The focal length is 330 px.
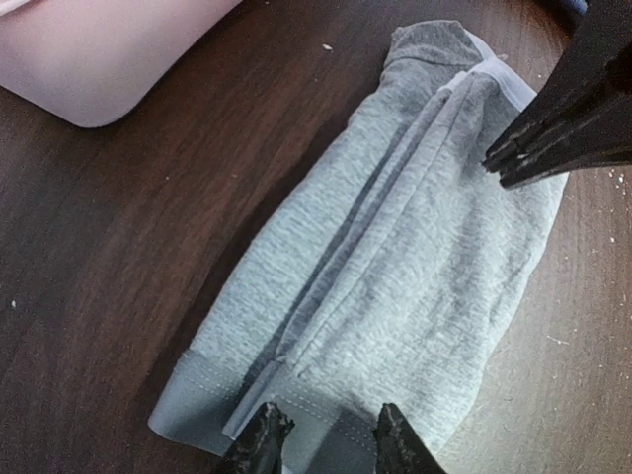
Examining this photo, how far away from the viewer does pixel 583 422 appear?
0.128 metres

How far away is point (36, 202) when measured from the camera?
113mm

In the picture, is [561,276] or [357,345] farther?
[561,276]

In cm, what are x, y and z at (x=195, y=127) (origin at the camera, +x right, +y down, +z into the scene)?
(-5.8, -5.3, 13.4)

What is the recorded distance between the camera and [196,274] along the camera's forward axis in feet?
0.391

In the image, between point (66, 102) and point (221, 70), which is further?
point (221, 70)

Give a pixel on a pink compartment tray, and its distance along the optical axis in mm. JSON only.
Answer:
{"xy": [98, 59], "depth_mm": 88}

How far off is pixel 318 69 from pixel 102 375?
0.558 feet

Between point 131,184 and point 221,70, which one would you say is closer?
point 131,184

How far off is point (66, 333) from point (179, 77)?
5.06 inches

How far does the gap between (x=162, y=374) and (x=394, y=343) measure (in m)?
0.086

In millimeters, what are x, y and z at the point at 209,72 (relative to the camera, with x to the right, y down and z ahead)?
(-57, -86, 143)

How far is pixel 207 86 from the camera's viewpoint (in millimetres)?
140

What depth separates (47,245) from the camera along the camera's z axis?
0.111 meters

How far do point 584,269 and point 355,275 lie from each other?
0.145 meters

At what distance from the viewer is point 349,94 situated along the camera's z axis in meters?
0.151

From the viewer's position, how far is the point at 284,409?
3.93 inches

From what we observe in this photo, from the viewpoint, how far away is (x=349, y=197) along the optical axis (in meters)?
0.121

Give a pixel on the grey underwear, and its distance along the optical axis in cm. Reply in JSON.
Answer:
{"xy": [396, 266], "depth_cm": 11.1}
